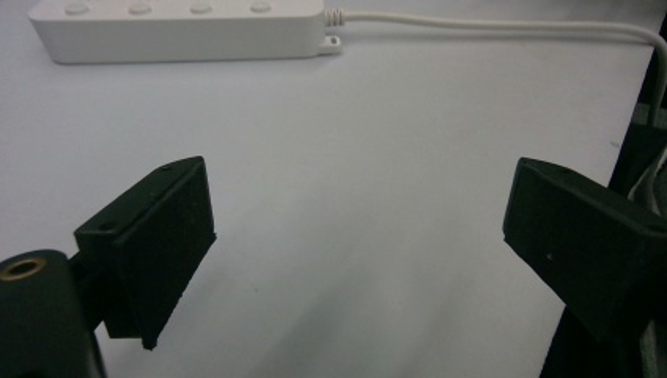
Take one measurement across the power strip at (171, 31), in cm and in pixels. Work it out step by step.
Actual size ≈ 19.5 cm
Edge pixels: (38, 31), (324, 31)
Size in pixels = 324 − 38 = 286 px
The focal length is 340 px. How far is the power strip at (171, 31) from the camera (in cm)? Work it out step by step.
Depth = focal length × actual size / size in pixels = 340 × 19.5 / 286 = 23.2 cm
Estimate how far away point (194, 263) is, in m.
0.09
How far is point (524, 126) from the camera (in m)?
0.20
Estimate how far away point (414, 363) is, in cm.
11.4
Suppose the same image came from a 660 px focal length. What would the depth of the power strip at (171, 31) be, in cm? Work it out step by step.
Depth = focal length × actual size / size in pixels = 660 × 19.5 / 286 = 45.0 cm
